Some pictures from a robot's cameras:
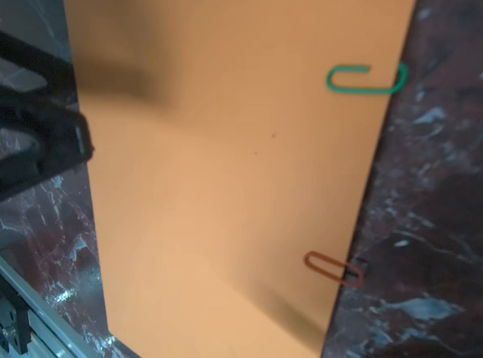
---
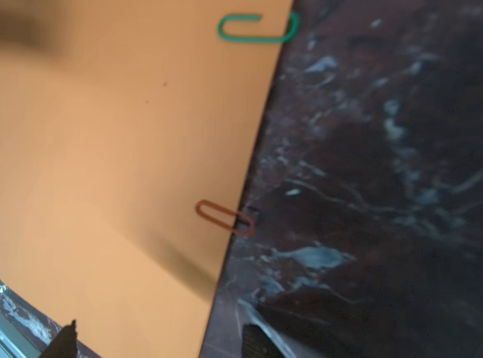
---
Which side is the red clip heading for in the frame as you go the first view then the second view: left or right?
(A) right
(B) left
(B) left
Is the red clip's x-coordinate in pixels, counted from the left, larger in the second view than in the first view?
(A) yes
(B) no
(B) no
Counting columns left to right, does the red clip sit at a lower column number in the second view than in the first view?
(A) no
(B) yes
(B) yes
